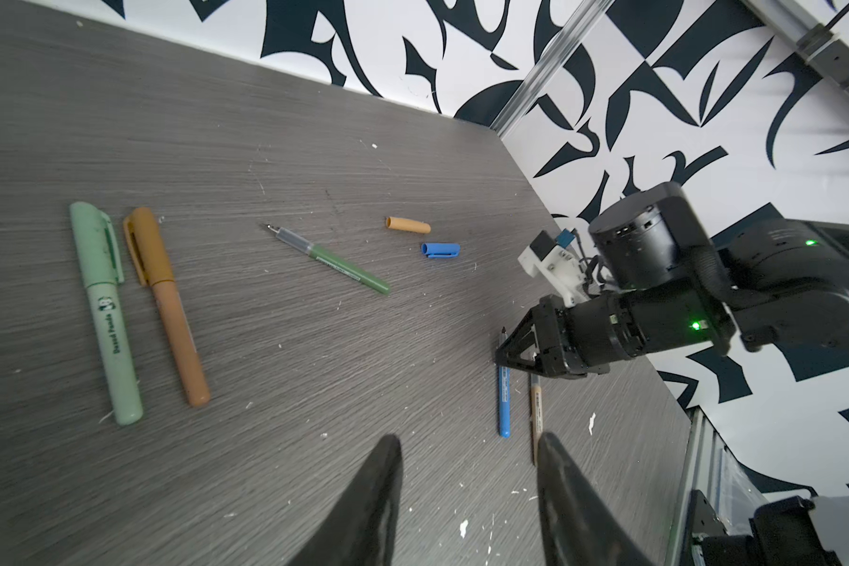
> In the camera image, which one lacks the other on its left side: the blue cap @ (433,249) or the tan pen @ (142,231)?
the tan pen
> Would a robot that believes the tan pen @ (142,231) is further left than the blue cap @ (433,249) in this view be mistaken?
no
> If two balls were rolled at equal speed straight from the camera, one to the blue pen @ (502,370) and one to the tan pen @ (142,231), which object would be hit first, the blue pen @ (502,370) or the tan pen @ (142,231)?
the tan pen
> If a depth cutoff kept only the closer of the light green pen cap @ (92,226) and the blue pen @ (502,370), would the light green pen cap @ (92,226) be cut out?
no
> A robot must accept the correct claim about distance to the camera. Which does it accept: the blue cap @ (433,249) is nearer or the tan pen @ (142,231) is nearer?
the tan pen is nearer
